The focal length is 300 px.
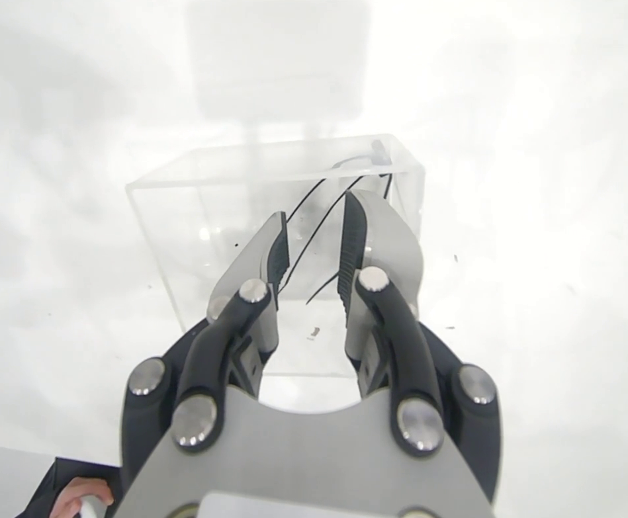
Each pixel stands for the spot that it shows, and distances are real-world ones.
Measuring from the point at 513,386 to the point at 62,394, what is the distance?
12.53 inches

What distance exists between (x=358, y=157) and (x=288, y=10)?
0.060 m

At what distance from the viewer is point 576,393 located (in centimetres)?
19.6

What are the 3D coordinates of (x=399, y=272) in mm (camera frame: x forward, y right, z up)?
(83, 23, -3)

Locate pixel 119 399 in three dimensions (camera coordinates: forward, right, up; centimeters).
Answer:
(24.2, -14.8, -10.3)

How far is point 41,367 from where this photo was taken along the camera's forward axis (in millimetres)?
224

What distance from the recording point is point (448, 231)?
138 millimetres

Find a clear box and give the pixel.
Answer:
(159, 229)

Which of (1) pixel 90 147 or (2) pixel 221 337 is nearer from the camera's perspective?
(2) pixel 221 337

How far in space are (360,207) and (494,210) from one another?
0.249ft

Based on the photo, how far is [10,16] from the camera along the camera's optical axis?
0.319 feet

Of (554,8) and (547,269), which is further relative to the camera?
(547,269)

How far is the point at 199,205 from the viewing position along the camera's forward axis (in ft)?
0.455

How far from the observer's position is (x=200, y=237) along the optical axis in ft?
0.491

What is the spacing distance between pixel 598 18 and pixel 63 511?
2.792ft

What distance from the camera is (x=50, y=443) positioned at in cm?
28.9

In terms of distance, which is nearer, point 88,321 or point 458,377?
point 458,377

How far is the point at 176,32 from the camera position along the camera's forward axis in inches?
3.82
